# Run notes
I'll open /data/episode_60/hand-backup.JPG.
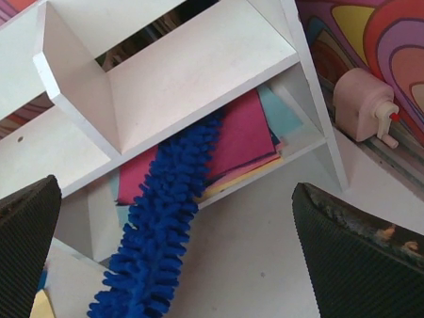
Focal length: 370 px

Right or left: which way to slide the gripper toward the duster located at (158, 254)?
I'd say left.
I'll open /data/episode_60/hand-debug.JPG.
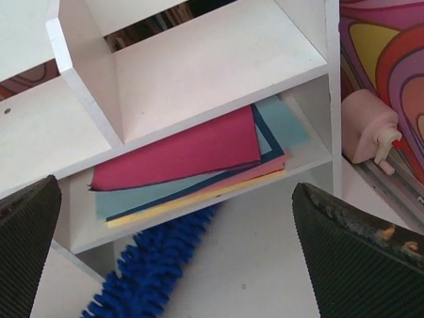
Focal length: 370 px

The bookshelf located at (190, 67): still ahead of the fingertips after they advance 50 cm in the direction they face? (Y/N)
N
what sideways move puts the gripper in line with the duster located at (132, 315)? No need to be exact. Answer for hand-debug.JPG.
About 5 cm left.
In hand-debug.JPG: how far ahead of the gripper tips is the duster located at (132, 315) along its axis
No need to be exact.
3 cm in the pointing direction.
